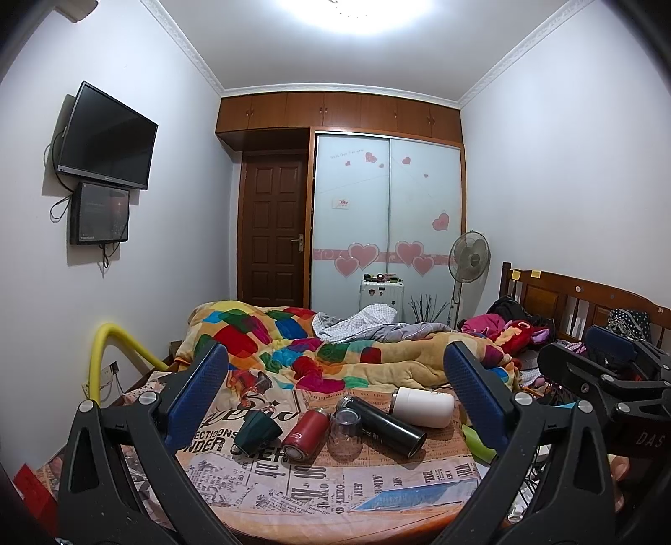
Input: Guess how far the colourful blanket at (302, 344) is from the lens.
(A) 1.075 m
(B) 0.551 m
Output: (A)
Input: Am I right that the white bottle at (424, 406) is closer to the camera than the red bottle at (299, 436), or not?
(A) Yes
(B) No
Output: (B)
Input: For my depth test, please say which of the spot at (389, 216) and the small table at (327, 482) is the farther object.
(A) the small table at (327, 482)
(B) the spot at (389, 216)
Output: (B)
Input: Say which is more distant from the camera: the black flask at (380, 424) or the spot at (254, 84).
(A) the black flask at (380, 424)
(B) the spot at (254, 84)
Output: (B)
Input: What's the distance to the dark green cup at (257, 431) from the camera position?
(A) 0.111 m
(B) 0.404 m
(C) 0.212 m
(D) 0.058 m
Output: (B)
